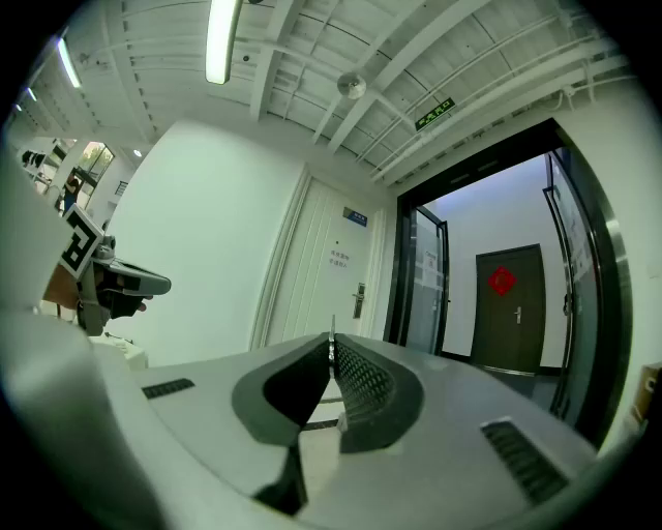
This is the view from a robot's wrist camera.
I'm checking: the lock at (359, 301) further than 3 metres from the camera?
(A) No
(B) Yes
Answer: (A) No
Point (223, 236) or the thin metal key at (332, 337), which one's closer?
(A) point (223, 236)
(B) the thin metal key at (332, 337)
Answer: (B) the thin metal key at (332, 337)
What's the depth of point (248, 188) in this frame?
(A) 0.53 metres
(B) 1.07 metres
(C) 0.76 metres
(D) 1.52 metres
Answer: (B) 1.07 metres
Tell me if point (347, 322) is farther away than point (230, 176).
(A) No
(B) Yes
Answer: (B) Yes
